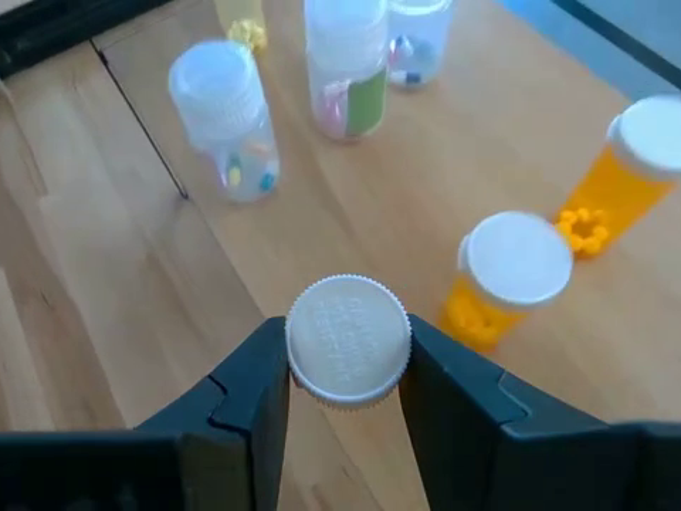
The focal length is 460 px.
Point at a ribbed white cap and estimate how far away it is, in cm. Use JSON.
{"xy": [348, 338], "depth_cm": 9.0}
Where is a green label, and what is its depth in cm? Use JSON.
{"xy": [366, 104], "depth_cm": 19.8}
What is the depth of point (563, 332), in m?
0.170
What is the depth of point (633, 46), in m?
1.479
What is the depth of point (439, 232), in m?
0.192
